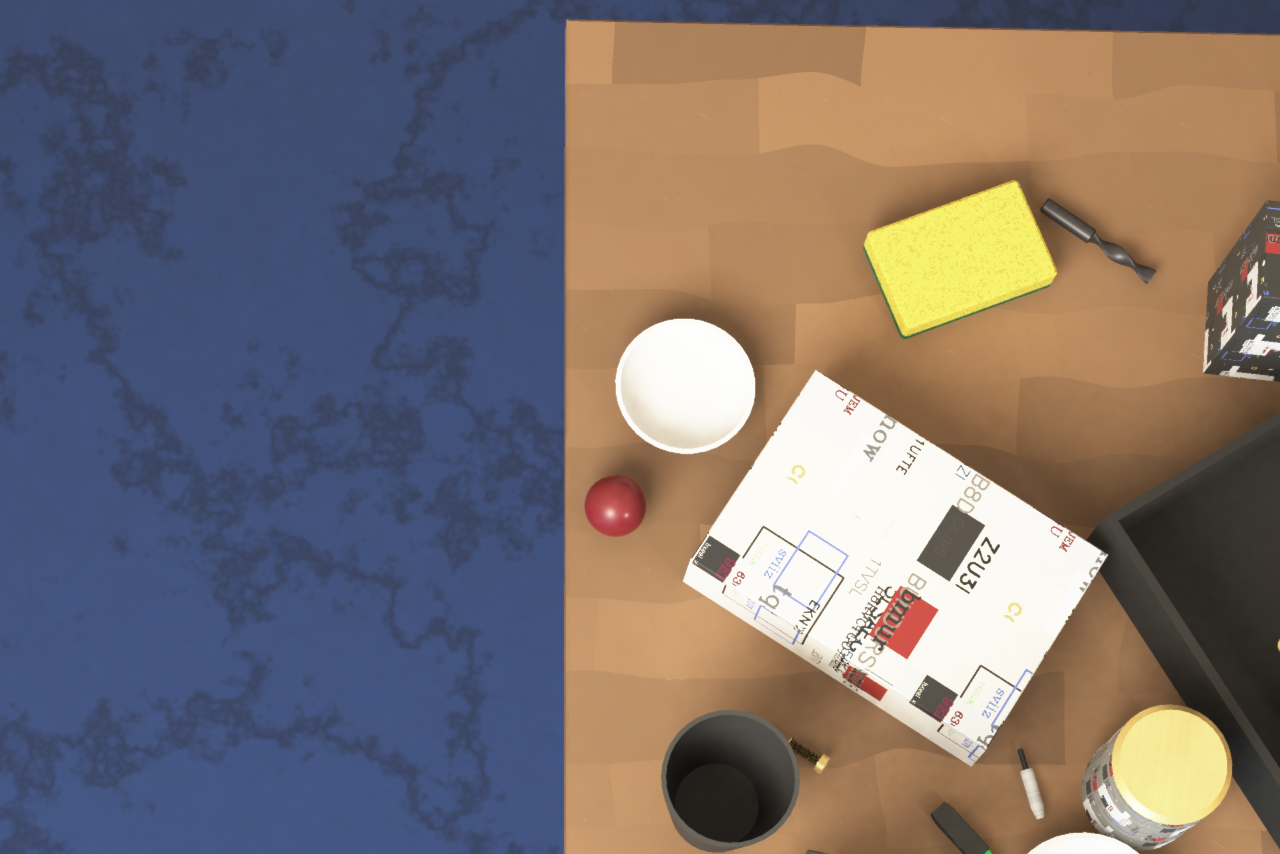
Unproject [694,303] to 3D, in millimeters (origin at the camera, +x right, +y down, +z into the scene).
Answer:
(36, -81, 2372)

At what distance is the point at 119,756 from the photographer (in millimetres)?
3125

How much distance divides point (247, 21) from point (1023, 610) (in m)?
1.301

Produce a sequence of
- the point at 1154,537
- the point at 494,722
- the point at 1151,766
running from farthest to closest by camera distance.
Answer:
the point at 494,722 > the point at 1154,537 > the point at 1151,766

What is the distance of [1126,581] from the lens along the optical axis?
2.300 meters

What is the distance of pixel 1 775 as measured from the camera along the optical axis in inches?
122.61

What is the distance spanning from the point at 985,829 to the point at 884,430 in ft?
0.855

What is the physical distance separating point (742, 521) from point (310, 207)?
1095 mm

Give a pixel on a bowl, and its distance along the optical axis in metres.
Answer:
(685, 386), 2.352 metres

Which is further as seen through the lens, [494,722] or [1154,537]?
[494,722]

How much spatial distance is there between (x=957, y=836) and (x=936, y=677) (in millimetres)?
108

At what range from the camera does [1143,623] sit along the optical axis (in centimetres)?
231.3

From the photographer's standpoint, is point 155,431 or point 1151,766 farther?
point 155,431

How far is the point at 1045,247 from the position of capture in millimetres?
2370

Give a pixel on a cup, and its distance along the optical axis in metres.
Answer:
(729,780), 2.285 metres

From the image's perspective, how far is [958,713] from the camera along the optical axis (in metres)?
2.245

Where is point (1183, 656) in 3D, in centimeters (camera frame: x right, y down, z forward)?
(34.1, 14.4, 227.4)

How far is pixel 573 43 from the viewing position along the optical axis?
241.4cm

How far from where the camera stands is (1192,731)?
2.204 meters
